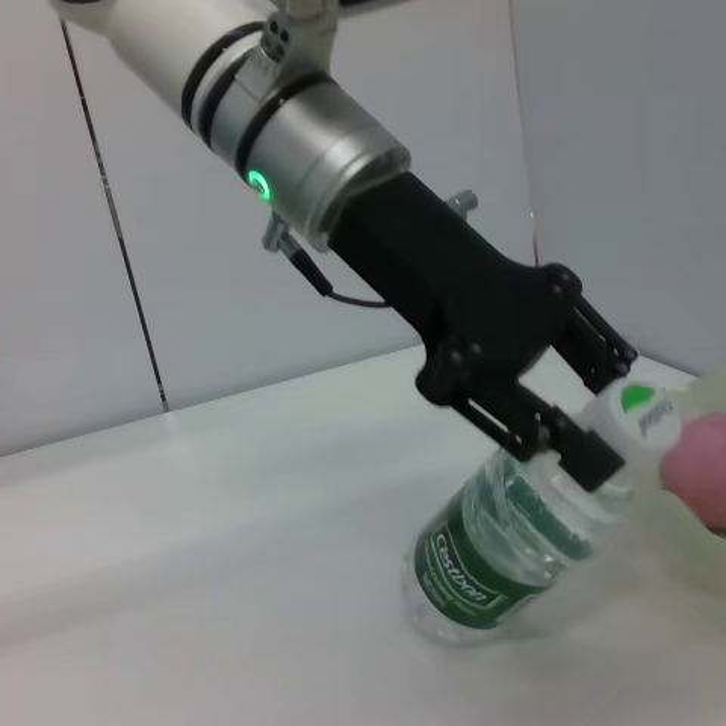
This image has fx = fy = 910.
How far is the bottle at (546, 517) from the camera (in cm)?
39.3
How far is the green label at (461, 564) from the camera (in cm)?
42.4
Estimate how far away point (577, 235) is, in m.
0.87
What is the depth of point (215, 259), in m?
0.85
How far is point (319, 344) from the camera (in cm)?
91.0
